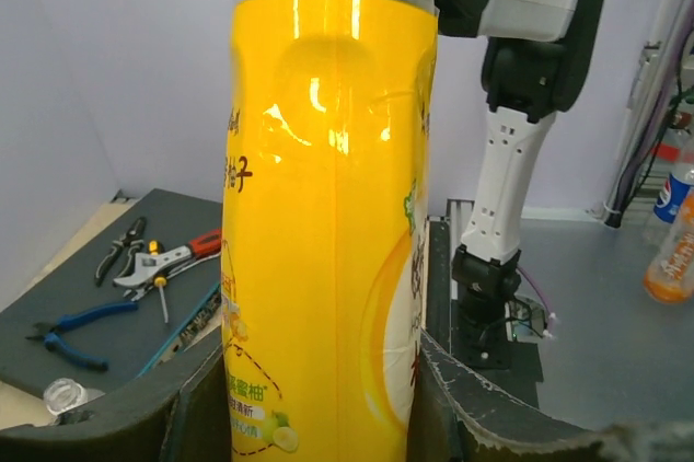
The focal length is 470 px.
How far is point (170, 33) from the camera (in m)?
0.824
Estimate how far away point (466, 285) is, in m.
0.649
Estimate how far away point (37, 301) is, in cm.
73.5
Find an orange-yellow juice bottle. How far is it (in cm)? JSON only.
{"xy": [332, 200], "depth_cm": 9.2}
